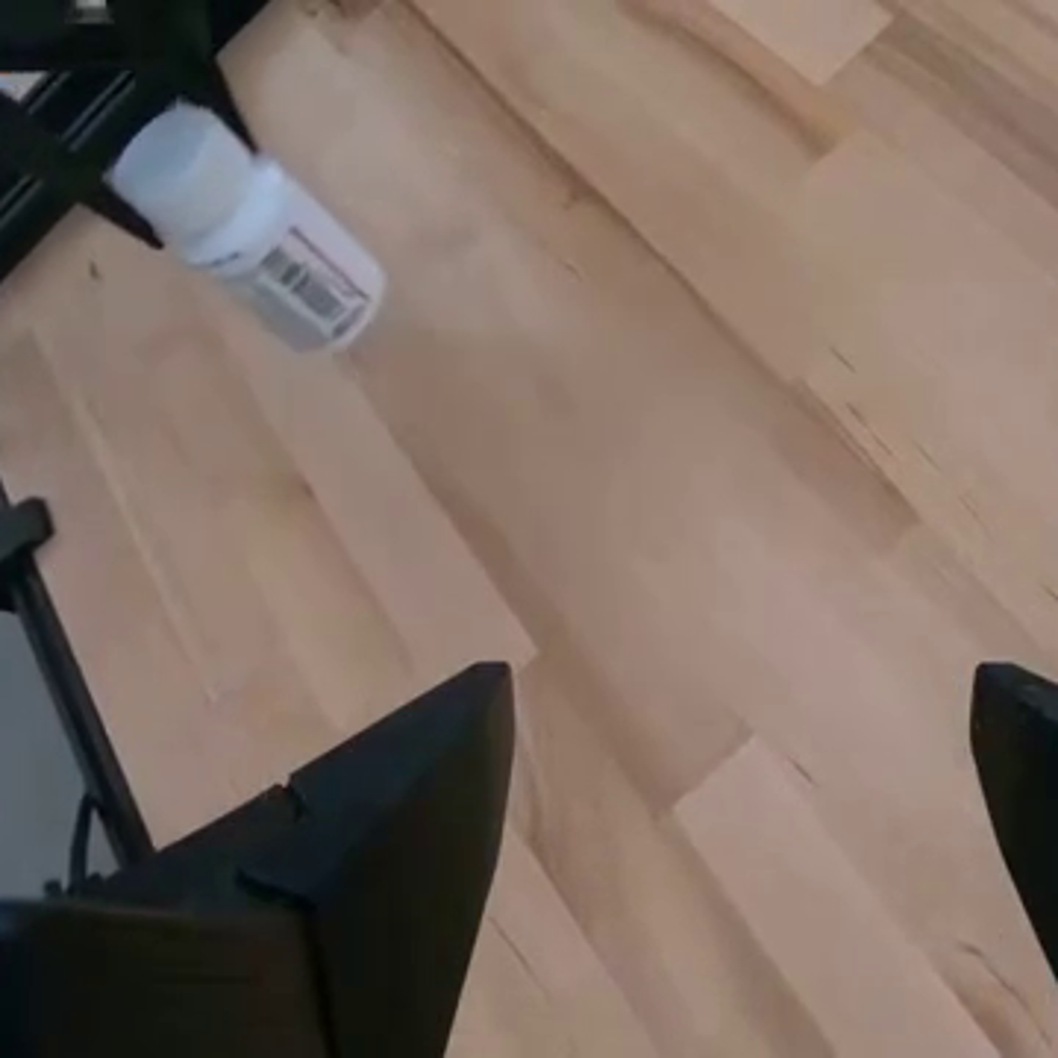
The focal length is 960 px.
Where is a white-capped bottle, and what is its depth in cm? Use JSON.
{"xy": [242, 221], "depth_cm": 33.9}
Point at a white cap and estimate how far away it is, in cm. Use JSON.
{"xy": [183, 171], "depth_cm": 32.2}
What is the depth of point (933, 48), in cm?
37.6
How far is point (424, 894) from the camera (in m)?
0.08
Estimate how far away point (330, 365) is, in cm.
44.9
